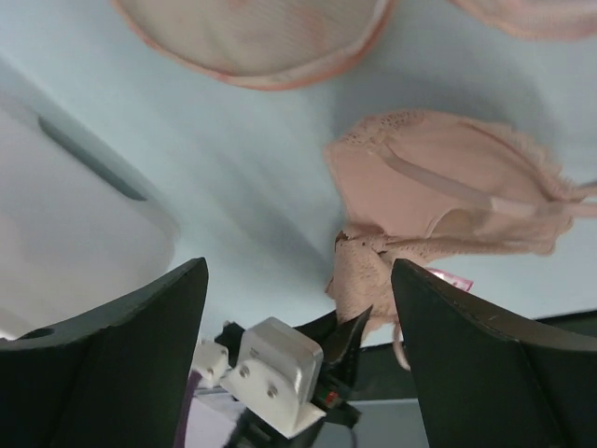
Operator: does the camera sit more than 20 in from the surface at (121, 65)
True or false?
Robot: false
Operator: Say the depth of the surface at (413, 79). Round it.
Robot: Its depth is about 8 in.
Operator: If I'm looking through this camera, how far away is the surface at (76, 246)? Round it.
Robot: Somewhere near 12 in.
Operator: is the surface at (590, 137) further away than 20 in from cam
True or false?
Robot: false
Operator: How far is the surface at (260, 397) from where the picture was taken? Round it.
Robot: Roughly 8 in from the viewpoint.
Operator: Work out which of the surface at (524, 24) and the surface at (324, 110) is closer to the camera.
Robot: The closer one is the surface at (524, 24).
